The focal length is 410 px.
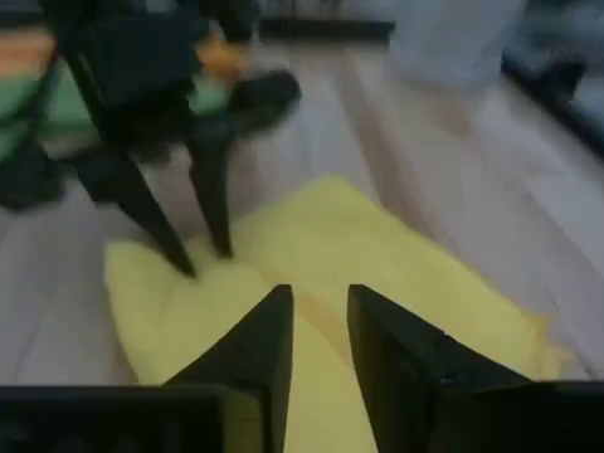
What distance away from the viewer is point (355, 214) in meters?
0.301

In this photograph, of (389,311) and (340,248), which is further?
(340,248)

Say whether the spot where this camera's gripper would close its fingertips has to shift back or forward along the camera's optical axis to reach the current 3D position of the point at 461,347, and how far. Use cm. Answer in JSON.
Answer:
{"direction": "back", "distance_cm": 3.8}

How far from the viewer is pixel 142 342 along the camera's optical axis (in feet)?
0.676

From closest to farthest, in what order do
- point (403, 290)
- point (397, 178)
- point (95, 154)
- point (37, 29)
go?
point (95, 154) < point (403, 290) < point (397, 178) < point (37, 29)

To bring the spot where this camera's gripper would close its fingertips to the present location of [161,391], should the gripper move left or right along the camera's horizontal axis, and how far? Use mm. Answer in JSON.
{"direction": "left", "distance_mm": 17}

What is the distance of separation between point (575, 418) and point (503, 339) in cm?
22.6

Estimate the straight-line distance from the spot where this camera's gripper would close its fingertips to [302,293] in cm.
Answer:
13.8

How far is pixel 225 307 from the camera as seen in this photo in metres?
0.232

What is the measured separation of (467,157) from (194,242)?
0.859 feet

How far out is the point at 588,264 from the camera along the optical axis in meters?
0.292

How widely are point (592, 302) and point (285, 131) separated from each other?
0.897 feet

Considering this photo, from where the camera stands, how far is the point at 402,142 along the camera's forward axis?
0.395 metres

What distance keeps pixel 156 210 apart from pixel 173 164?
0.366 ft

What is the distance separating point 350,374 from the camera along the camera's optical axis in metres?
0.213

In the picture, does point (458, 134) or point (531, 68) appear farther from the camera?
point (531, 68)

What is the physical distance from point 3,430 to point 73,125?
1.240 ft

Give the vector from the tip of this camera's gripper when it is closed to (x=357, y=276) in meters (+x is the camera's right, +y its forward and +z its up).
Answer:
(0.030, 0.150, -0.012)

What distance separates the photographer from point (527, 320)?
0.251 meters

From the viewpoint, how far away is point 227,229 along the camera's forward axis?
25.4 centimetres

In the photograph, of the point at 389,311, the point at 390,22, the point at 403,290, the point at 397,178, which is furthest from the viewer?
the point at 390,22

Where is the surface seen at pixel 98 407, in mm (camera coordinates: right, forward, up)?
(-17, 34, -15)

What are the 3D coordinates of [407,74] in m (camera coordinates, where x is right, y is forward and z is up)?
(0.120, 0.477, 0.174)

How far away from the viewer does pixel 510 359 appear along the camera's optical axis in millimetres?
229

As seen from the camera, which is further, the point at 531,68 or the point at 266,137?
the point at 531,68

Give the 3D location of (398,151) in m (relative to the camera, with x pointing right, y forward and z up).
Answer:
(0.088, 0.381, 0.069)

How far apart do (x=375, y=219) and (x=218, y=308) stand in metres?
0.132
